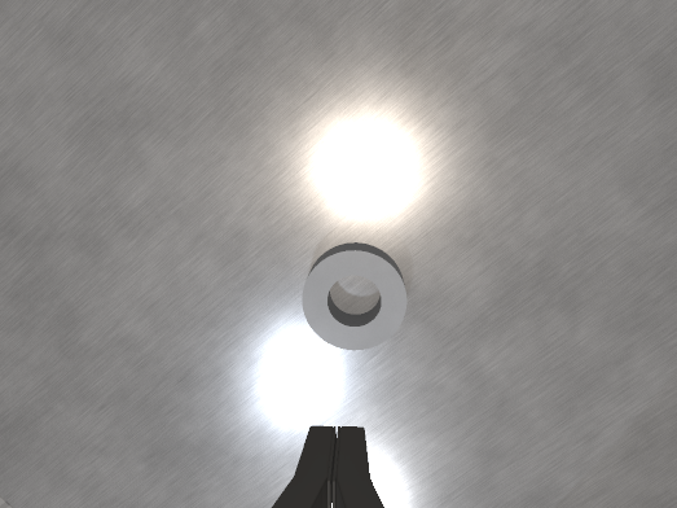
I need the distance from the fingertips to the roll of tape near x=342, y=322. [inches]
The roll of tape near x=342, y=322 sits 4.8 in from the gripper's fingertips.
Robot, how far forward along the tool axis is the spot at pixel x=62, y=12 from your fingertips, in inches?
Along where the gripper points, the separation between its tips and the spot at pixel x=62, y=12 is 5.7 in.
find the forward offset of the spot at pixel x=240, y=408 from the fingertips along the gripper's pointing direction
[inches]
Looking down the gripper's axis, the fingertips are behind the spot at pixel x=240, y=408 by 5.4 in.
